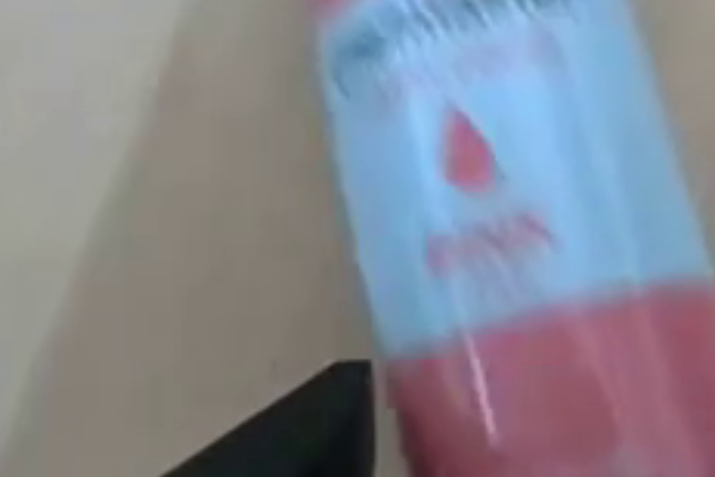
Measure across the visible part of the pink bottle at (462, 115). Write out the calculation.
True size ≈ 3.2 cm
Endpoints: (331, 151), (651, 65)
Size in the image = √((651 − 331)² + (151 − 65)²) = 331 px
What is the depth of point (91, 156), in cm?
13.2
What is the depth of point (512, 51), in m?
0.09
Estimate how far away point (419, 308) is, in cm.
9.1
